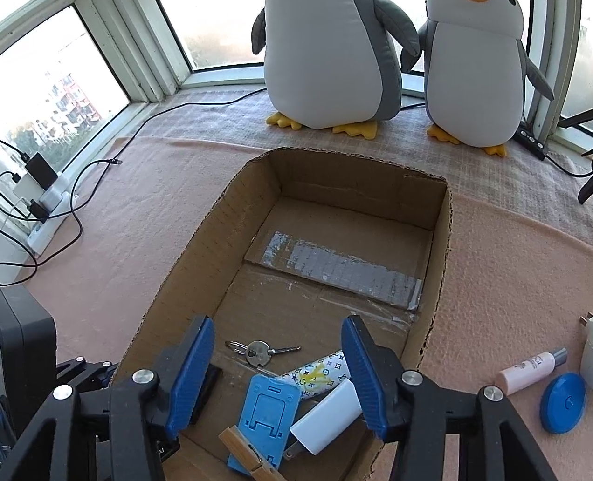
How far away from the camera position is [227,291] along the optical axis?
0.24 m

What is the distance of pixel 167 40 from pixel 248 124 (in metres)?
0.32

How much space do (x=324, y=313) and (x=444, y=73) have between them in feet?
0.88

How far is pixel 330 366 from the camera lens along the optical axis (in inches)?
7.10

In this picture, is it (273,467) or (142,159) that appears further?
(142,159)

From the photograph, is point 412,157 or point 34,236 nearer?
point 412,157

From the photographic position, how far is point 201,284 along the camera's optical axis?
21.9 centimetres

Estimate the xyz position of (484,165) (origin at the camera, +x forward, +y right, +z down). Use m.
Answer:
(0.269, 0.215, -0.086)

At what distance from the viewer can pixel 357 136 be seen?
0.33 meters

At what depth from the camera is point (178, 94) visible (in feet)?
1.75

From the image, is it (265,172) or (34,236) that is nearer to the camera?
(265,172)

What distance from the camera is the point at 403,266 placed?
21.9cm

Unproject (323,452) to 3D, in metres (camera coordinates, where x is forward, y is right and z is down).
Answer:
(0.157, 0.021, 0.144)

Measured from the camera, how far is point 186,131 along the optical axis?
427mm

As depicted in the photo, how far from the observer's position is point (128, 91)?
0.51 m

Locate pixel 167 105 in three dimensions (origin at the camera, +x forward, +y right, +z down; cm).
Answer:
(51.9, -27.0, -29.2)

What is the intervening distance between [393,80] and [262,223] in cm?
22.4

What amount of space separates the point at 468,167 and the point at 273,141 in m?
0.24

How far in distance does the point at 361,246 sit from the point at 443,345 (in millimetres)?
107

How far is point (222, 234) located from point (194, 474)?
0.612ft

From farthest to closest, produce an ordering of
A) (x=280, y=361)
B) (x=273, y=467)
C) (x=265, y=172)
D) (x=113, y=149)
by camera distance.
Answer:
1. (x=113, y=149)
2. (x=265, y=172)
3. (x=280, y=361)
4. (x=273, y=467)

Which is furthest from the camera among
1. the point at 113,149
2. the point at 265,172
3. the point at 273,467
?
the point at 113,149

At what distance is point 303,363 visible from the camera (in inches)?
7.76
